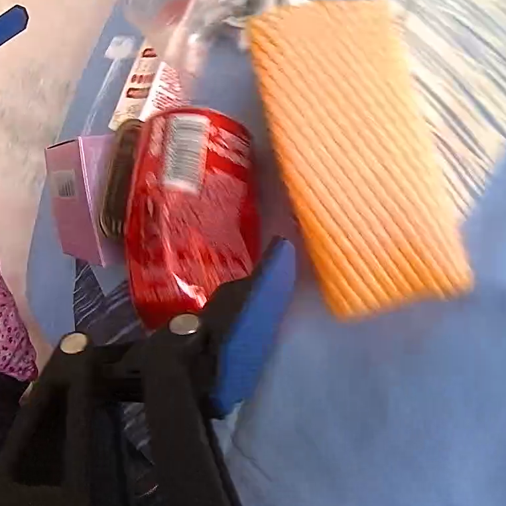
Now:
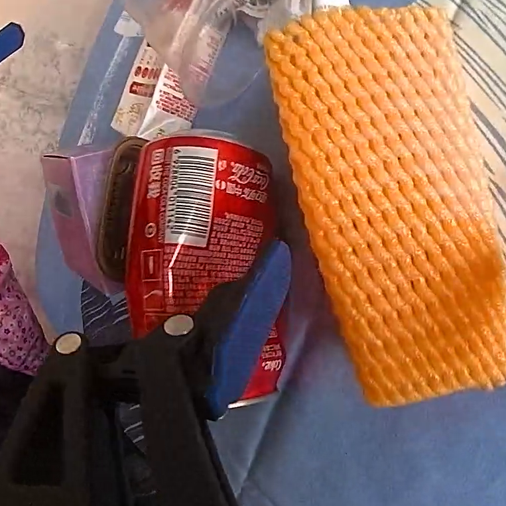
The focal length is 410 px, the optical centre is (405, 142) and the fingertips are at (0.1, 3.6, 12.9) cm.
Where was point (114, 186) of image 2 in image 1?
[115, 165]
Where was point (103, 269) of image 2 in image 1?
[103, 234]
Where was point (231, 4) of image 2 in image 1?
[217, 18]
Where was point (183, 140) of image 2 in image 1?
[179, 112]
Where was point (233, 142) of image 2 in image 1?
[221, 114]
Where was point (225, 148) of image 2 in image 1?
[215, 118]
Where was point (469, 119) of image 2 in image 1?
[410, 81]
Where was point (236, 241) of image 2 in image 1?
[224, 196]
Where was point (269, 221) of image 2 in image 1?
[251, 184]
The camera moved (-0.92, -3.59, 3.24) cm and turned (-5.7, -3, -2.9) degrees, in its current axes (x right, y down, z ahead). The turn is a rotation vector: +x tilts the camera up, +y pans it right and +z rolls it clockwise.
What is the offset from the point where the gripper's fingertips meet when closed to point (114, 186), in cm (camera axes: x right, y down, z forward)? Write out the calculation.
Match in image 1: (115, 165)
Lens distortion: too large to triangulate
Depth ~ 15.1 cm
Right of the camera ~ -13.3 cm
Down from the camera ~ 2.0 cm
Offset = (right, down, depth) - fingertips = (-13.3, 2.0, 15.1) - (0.1, 3.6, 12.9) = (-13.4, -1.6, 2.2) cm
Would closing now pinch that exact spot? no
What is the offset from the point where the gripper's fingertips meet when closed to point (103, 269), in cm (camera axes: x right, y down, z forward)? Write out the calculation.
Match in image 1: (103, 234)
Lens distortion: too large to triangulate
Depth ~ 15.3 cm
Right of the camera ~ -14.9 cm
Down from the camera ~ 6.3 cm
Offset = (right, down, depth) - fingertips = (-14.9, 6.3, 15.3) - (0.1, 3.6, 12.9) = (-15.0, 2.7, 2.4) cm
Would closing now pinch that exact spot? no
